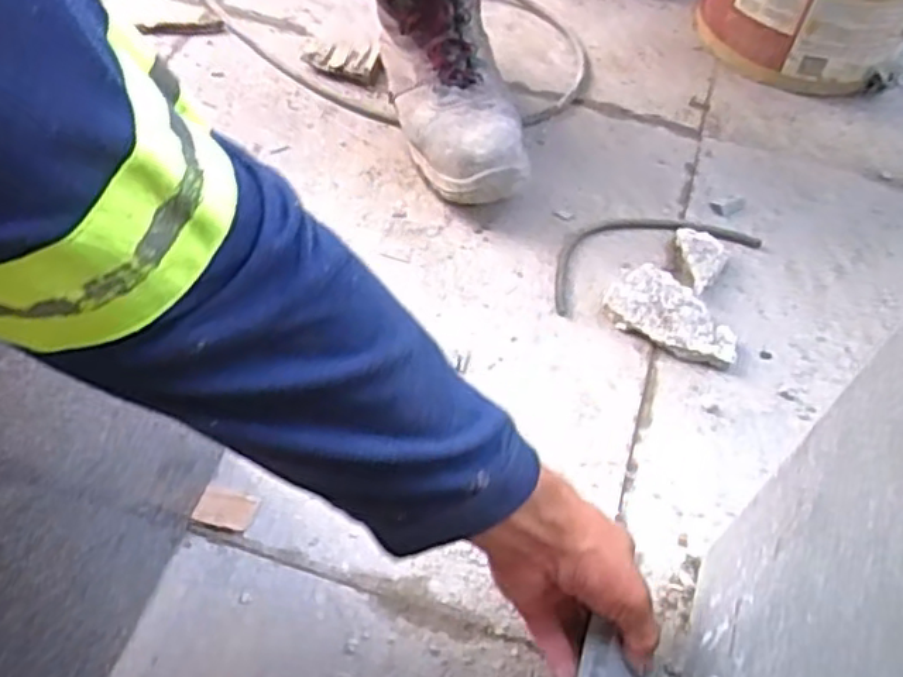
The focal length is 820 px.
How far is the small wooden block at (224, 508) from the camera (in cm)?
61.5
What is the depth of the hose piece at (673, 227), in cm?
79.9
